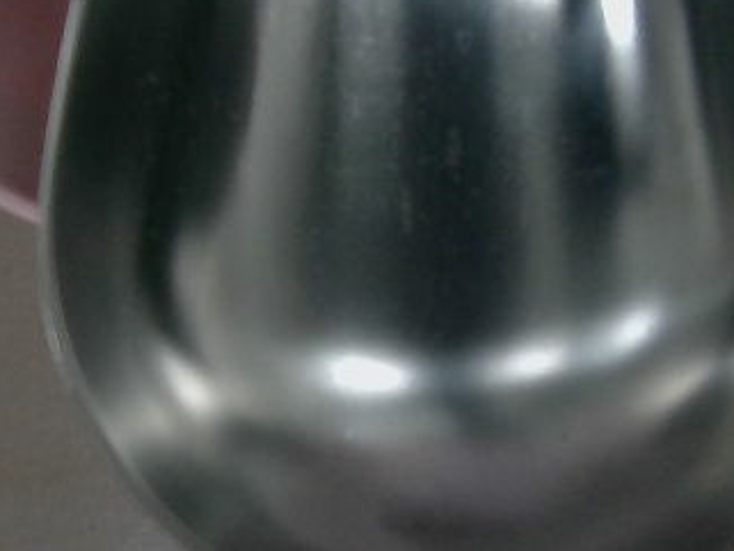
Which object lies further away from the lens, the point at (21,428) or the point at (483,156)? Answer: The point at (21,428)
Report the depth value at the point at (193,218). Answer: 102 millimetres
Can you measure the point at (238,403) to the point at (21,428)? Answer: 204 millimetres
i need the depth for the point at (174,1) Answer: 107 millimetres
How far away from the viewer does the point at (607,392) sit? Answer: 99 millimetres
